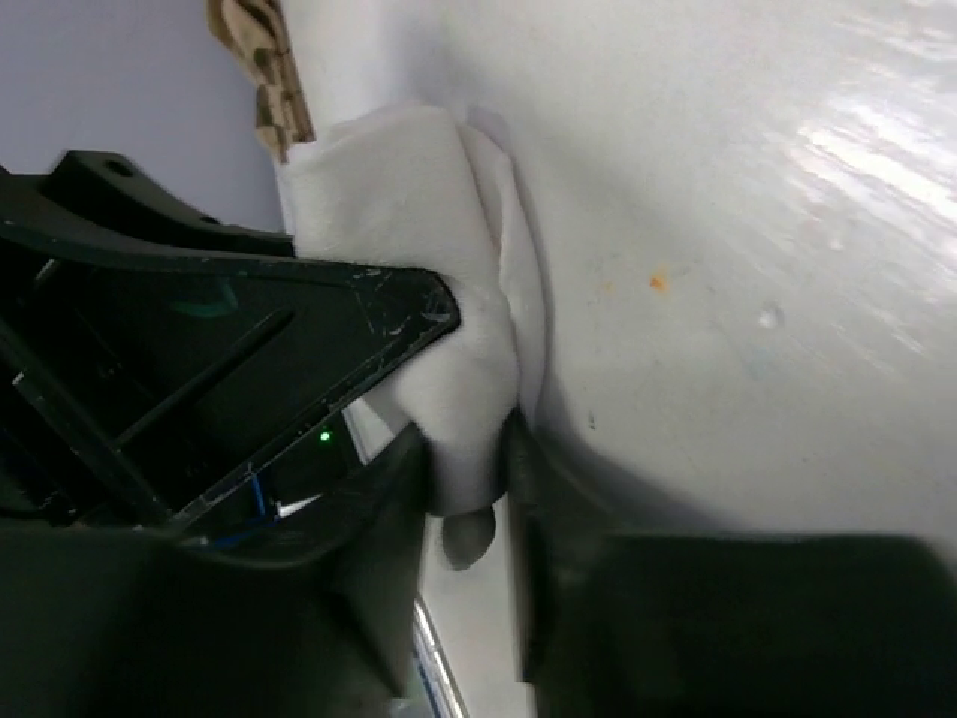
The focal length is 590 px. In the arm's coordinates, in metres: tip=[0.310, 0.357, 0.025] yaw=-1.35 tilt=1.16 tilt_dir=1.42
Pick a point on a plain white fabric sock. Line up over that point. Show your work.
Plain white fabric sock: at (399, 187)
Where the gripper would land: (469, 428)
Gap right in the picture ≈ -0.012 m
Gap up in the picture ≈ 0.059 m
Picture right, in the arm's axes = (cos(yaw), sin(yaw)) = (cos(-1.35), sin(-1.35)) = (0.219, -0.976)
Picture up, in the arm's axes = (-sin(yaw), cos(yaw)) = (0.976, 0.219)
Move = gap right * picture right + gap up * picture up = -0.012 * (0.219, -0.976) + 0.059 * (0.976, 0.219) = (0.055, 0.025) m
Target = tip + move = (0.310, 0.357) + (0.055, 0.025) = (0.365, 0.382) m
Distance to move = sqrt(0.055^2 + 0.025^2) = 0.060 m
Already lined up (within 0.02 m)? 0.060 >= 0.02, so no
